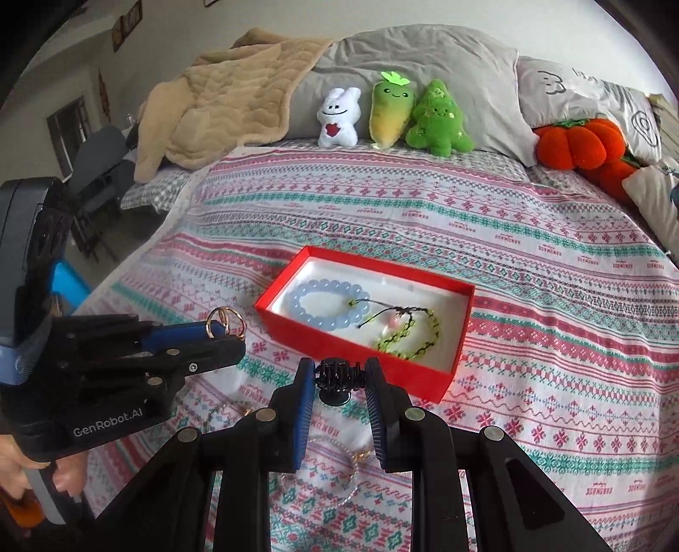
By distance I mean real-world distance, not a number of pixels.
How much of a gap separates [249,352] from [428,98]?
63.8cm

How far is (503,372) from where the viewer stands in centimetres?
20.0

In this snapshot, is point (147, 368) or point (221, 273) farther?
point (221, 273)

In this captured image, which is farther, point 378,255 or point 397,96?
point 397,96

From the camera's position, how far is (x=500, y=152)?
0.544 meters

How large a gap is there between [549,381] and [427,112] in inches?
23.06

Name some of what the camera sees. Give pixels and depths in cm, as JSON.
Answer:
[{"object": "black hair clip", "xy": [336, 376], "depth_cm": 11.5}]

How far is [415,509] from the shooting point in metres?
0.047

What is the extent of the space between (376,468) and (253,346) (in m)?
0.170

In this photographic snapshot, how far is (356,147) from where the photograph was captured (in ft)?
1.892

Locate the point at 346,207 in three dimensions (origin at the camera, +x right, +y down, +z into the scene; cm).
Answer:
(1.0, -14.7, 40.4)

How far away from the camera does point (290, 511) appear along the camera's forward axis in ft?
0.475

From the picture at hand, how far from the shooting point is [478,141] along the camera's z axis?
52.6 centimetres

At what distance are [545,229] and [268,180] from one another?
0.519 meters

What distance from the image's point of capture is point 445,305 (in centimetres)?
21.7

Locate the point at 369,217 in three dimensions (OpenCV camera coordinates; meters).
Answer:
(0.043, -0.120, 0.373)

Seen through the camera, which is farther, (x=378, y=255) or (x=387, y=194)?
(x=387, y=194)

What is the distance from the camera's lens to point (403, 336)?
8.28 inches
